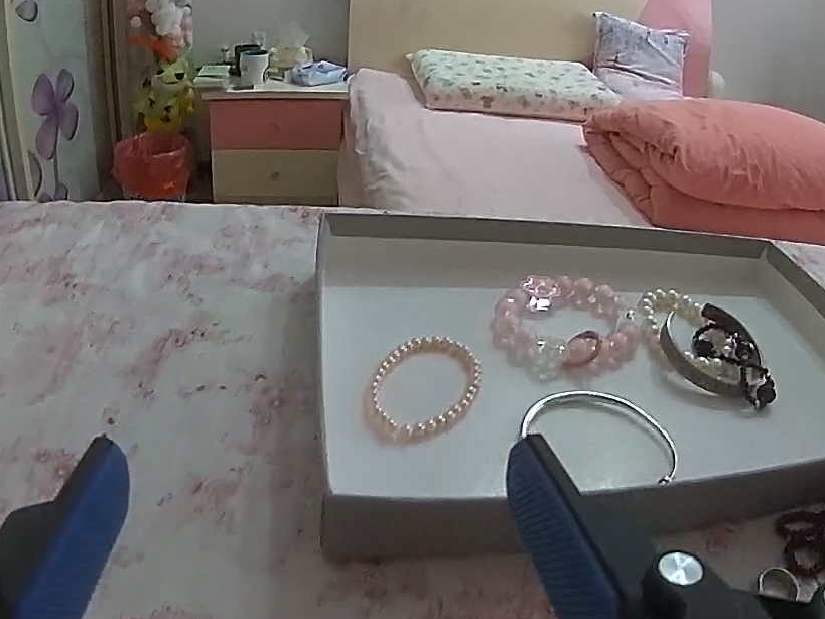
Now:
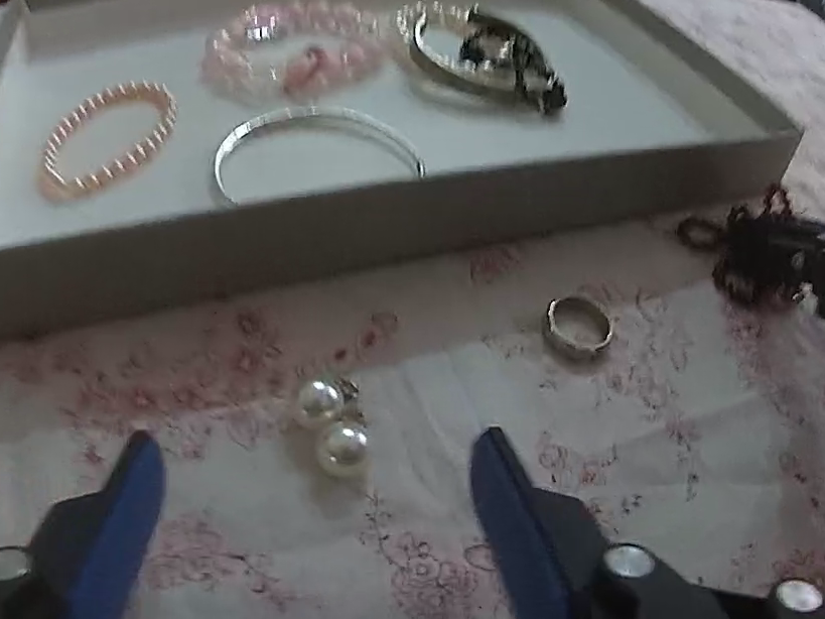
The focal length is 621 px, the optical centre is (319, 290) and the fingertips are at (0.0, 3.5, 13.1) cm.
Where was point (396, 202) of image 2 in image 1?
[667, 497]
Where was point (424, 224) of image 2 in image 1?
[682, 512]
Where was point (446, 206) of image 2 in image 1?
[699, 500]
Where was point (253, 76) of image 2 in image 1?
[538, 348]
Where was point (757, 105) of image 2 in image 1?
out of view
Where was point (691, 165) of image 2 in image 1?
out of view
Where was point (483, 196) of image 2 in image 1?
[732, 492]
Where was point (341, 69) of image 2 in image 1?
[608, 352]
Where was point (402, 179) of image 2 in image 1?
[673, 480]
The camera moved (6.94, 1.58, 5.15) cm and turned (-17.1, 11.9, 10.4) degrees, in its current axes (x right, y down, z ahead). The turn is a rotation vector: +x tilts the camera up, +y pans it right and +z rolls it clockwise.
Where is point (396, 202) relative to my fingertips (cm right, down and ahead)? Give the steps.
Match in image 1: (667, 497)
Lens distortion: too large to triangulate
Depth ~ 16.2 cm
Right of the camera = (x - centre x) * depth / focal length = (396 - 319) * 16.2 / 621 = 2.0 cm
Down from the camera = (y - centre y) * depth / focal length = (202 - 290) * 16.2 / 621 = -2.3 cm
From the fingertips = (right, down, depth) - fingertips = (2.0, -2.3, 16.2) - (0.0, 3.5, 13.1) = (2.0, -5.8, 3.1) cm
Would closing now pinch that exact spot? no
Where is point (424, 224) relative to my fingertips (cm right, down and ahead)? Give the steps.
Match in image 1: (682, 512)
Lens distortion: too large to triangulate
Depth ~ 17.3 cm
Right of the camera = (x - centre x) * depth / focal length = (424 - 319) * 17.3 / 621 = 2.9 cm
Down from the camera = (y - centre y) * depth / focal length = (224 - 290) * 17.3 / 621 = -1.8 cm
From the fingertips = (right, down, depth) - fingertips = (2.9, -1.8, 17.3) - (0.0, 3.5, 13.1) = (2.9, -5.3, 4.2) cm
Would closing now pinch that exact spot? no
